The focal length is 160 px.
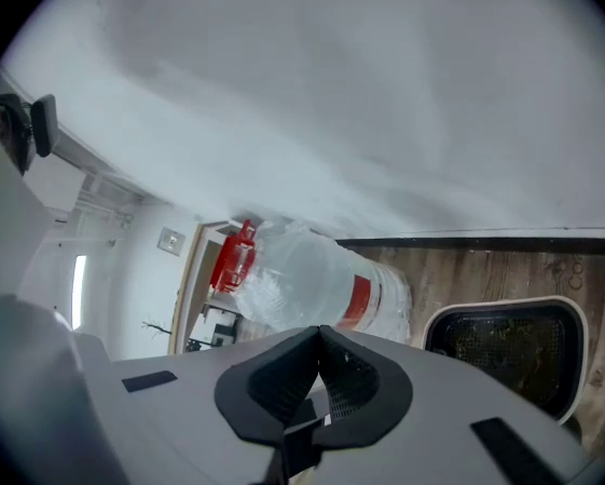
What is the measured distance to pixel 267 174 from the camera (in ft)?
1.330

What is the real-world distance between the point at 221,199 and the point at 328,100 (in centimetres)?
75.0

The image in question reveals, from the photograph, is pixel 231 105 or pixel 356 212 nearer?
pixel 231 105

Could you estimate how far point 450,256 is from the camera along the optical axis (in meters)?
0.361

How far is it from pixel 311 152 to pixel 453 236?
0.407 m

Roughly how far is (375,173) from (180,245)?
3.260 m

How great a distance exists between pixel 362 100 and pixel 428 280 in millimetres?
492

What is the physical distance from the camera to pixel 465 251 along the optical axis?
12.71 inches

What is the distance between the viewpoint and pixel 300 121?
0.214 meters

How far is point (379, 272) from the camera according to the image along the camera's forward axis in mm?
419

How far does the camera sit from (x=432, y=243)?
1.313ft

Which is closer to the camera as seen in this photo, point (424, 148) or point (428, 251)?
point (424, 148)

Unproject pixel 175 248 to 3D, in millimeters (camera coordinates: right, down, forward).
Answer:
(-2269, 107, 2546)

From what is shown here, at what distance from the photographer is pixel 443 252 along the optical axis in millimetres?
382

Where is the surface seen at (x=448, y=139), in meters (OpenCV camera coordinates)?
(0.179, -0.132, 0.139)

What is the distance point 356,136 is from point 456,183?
18.2cm

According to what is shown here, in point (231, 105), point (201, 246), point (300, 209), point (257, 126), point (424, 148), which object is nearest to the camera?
point (424, 148)

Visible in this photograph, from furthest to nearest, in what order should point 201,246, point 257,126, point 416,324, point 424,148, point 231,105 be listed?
point 201,246 > point 416,324 > point 257,126 > point 231,105 > point 424,148

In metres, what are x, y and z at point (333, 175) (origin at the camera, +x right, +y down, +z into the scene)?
(0.063, -0.140, 0.321)

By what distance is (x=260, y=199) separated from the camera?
1.988 feet

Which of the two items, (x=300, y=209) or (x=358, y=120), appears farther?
(x=300, y=209)

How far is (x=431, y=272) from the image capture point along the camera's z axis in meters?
0.400

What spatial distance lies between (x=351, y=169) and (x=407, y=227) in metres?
0.264
